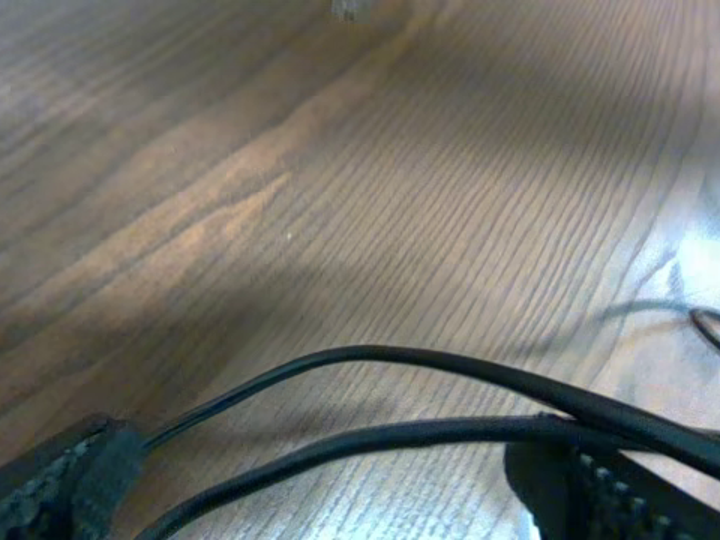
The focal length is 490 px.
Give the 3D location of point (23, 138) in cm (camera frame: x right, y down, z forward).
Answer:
(-13.1, -5.1, 18.0)

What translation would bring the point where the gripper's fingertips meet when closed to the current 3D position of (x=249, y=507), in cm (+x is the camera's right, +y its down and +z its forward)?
(-3.0, 4.6, 6.6)

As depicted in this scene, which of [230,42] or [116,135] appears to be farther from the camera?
[230,42]

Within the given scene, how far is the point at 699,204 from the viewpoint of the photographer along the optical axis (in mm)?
305

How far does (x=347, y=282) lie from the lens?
20.5 cm

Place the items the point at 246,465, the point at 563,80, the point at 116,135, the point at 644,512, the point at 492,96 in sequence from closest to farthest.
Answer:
the point at 644,512 < the point at 246,465 < the point at 116,135 < the point at 492,96 < the point at 563,80

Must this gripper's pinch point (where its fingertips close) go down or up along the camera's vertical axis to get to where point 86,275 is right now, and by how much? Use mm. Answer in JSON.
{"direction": "up", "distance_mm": 32}

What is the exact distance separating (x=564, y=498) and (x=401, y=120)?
0.658ft

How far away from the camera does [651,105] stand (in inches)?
12.89

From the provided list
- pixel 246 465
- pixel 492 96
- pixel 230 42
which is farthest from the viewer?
pixel 492 96

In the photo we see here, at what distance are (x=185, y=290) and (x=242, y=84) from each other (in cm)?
10.5

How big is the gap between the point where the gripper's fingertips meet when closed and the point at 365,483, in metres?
0.094

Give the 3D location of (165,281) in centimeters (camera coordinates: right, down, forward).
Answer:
(-7.3, 0.4, 17.9)

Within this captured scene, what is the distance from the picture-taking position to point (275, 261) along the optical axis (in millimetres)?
197

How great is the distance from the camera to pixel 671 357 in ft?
0.823

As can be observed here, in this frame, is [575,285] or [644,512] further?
[575,285]

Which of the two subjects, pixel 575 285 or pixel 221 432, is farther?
pixel 575 285

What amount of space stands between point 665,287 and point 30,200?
302 millimetres

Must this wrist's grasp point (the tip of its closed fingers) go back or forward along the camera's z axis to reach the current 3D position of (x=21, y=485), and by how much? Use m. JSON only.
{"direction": "back", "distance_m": 0.032}

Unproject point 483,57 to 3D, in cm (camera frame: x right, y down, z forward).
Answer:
(7.2, -12.4, 28.9)

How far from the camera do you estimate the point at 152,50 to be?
21.5 centimetres

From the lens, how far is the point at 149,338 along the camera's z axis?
0.169 m

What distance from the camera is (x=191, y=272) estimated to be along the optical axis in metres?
0.184

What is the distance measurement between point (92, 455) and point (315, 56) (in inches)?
8.57

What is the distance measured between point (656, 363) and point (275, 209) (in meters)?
0.198

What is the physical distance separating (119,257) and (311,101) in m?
0.117

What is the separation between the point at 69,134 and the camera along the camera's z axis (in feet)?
0.613
